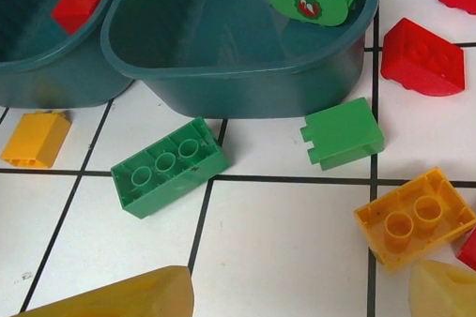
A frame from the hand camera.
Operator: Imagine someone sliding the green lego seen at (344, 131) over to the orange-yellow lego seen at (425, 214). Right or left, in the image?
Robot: Right
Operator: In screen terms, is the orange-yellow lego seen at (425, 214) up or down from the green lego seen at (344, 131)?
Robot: Down
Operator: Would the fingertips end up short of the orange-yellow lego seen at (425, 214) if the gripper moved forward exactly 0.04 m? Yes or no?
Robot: Yes
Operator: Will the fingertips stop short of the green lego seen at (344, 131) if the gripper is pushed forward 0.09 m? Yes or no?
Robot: Yes
